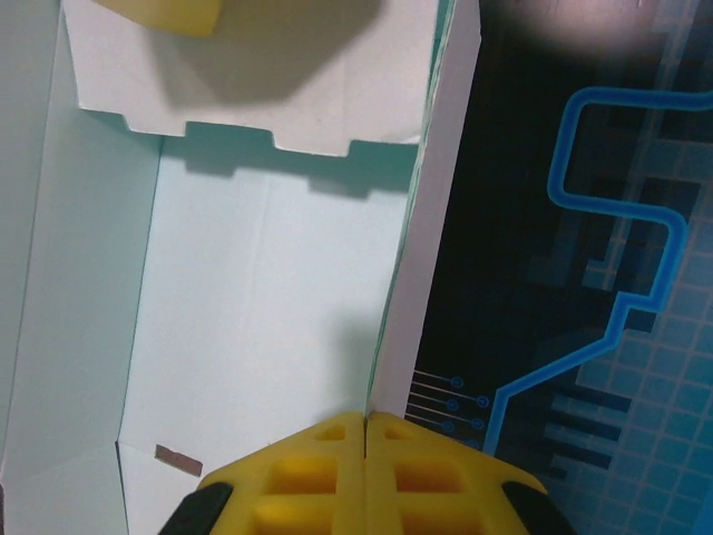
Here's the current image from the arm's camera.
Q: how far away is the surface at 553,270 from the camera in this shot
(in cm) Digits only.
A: 52.9
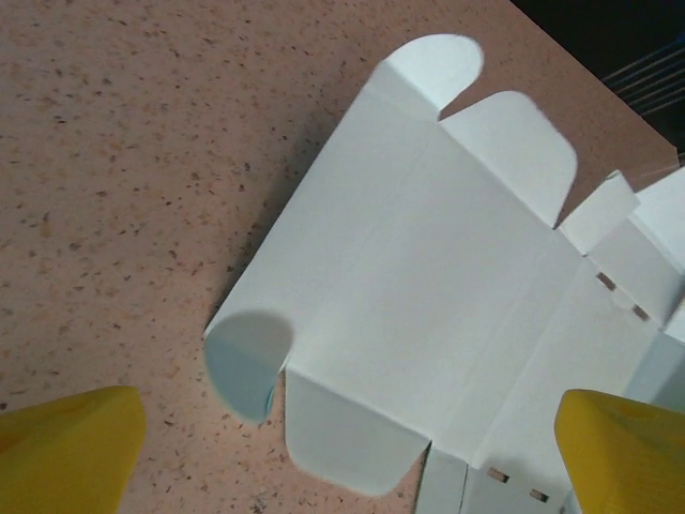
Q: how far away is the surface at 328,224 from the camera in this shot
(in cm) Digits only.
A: 19.6
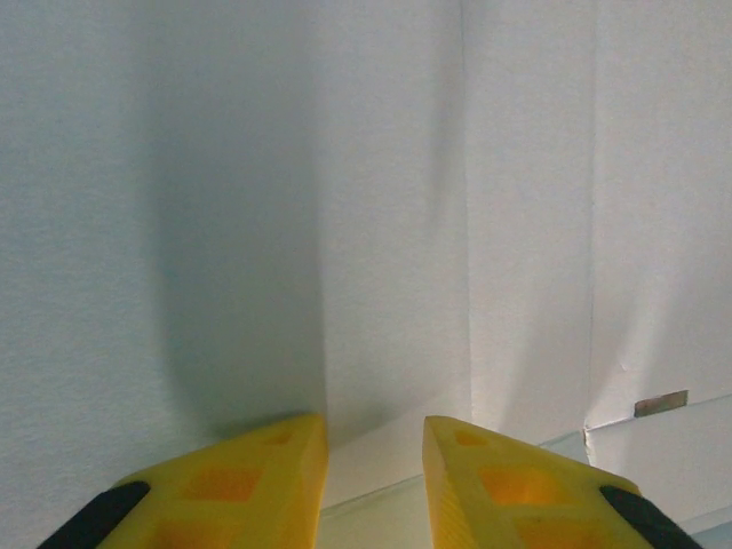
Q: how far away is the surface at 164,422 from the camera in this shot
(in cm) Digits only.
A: 8.2
